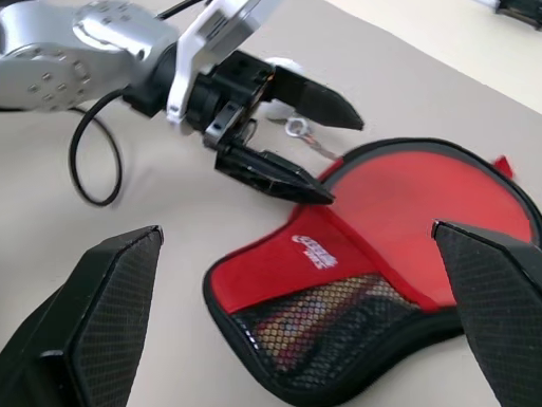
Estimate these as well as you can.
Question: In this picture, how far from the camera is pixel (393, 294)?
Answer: Roughly 28.7 cm.

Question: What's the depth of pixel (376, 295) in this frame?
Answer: About 28.5 cm from the camera.

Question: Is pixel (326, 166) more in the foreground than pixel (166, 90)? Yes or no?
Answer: no

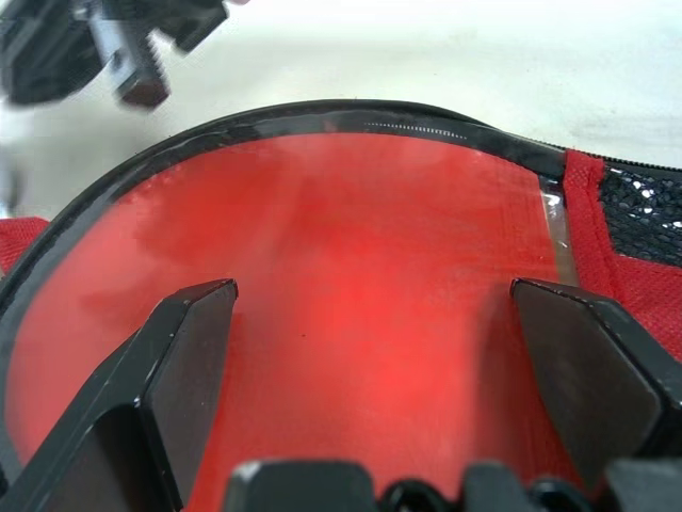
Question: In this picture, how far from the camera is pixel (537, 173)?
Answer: Roughly 12.4 cm.

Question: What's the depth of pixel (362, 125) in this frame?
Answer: About 14.8 cm from the camera.

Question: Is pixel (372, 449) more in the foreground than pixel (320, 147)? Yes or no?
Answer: yes

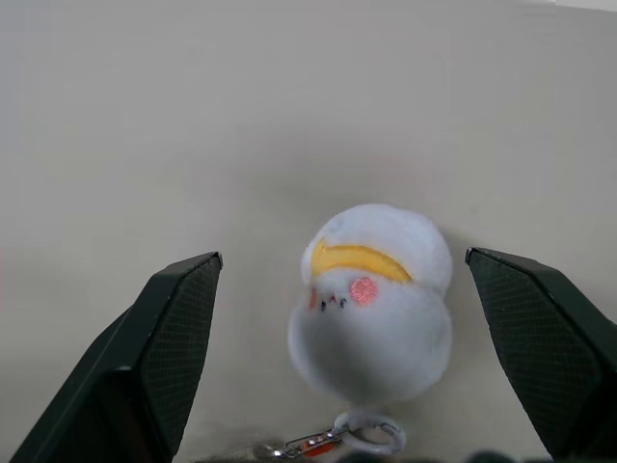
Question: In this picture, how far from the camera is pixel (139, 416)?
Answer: Roughly 6.1 cm.

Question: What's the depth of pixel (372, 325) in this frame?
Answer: About 11.3 cm from the camera.

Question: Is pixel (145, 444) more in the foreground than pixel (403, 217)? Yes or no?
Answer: yes

